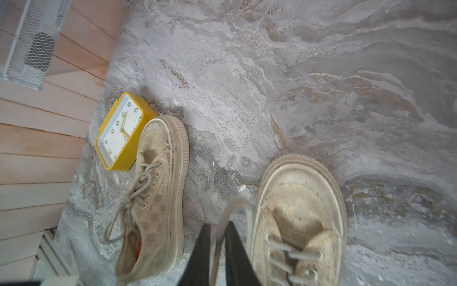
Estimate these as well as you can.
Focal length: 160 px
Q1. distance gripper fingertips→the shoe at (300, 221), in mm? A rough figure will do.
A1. 114

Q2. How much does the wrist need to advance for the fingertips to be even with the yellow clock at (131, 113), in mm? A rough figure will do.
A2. 262

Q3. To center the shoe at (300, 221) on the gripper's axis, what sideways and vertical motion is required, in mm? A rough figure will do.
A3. right by 84, down by 56

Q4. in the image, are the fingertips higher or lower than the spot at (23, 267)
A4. Higher

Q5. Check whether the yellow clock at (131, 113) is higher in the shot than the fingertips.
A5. Yes

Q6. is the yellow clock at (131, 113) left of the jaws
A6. Yes

